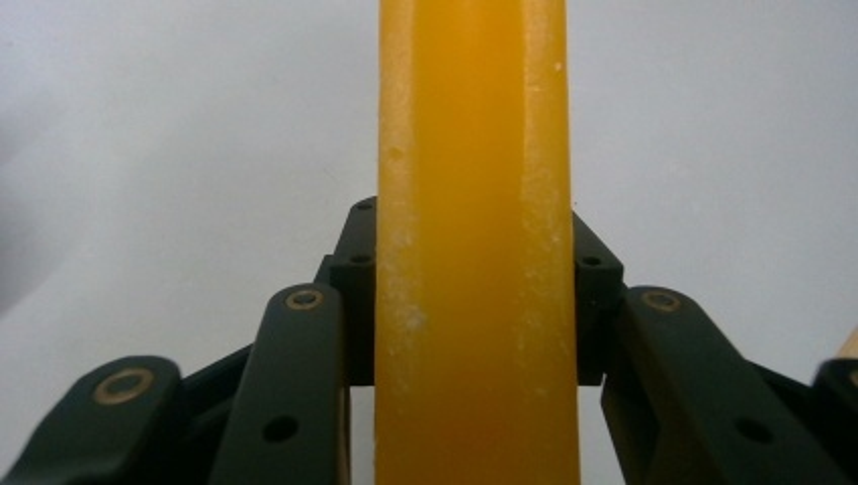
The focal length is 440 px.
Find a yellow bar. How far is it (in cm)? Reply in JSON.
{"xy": [474, 306], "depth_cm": 7.2}
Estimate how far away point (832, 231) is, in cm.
20.5
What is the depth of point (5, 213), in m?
0.169
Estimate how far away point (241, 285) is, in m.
0.173
